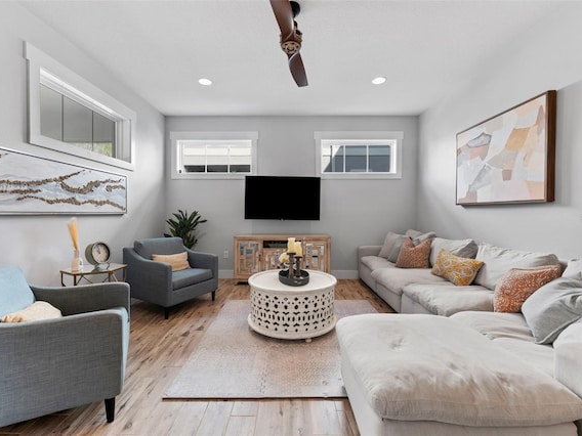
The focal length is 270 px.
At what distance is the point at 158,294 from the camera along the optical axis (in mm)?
2906

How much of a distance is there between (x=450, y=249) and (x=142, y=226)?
398cm

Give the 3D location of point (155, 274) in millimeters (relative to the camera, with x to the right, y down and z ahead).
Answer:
(-1457, 609, 2908)

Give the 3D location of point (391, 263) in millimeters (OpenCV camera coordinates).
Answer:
(1397, 632, 3793)

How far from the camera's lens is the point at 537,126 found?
7.44 feet

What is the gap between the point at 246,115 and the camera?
4482mm

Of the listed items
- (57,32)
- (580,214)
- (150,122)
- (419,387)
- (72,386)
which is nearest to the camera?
(419,387)

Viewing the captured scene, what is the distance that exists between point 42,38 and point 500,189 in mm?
4318

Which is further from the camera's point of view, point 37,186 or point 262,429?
point 37,186

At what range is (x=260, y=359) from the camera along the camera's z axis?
2129 mm

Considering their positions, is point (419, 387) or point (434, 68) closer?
point (419, 387)

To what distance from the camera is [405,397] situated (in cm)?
106

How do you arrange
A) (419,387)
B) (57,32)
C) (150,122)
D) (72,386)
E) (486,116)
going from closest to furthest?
(419,387) → (72,386) → (57,32) → (486,116) → (150,122)

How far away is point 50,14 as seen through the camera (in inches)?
85.9

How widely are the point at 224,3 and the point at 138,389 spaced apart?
2.80 meters

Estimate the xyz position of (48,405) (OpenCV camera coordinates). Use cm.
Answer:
(-124, 96, 139)

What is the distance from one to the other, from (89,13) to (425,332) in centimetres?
335

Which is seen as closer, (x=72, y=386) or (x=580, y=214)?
(x=72, y=386)

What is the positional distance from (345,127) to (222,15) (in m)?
2.80

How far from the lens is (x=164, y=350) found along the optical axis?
2.29 metres

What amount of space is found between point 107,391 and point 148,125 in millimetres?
3557

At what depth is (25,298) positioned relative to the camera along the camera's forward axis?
67.5 inches

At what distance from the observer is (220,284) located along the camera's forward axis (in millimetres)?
4265
